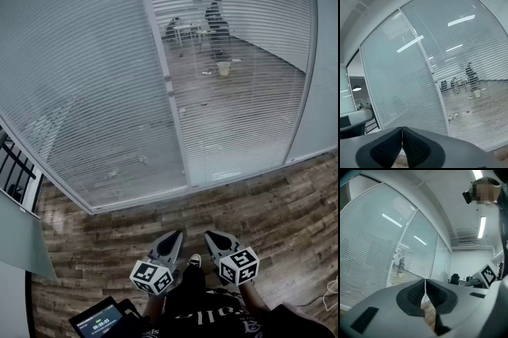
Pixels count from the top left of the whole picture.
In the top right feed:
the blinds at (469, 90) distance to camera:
752 mm
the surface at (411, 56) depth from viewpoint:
888 mm
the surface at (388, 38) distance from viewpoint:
950 mm
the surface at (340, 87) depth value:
1061 mm
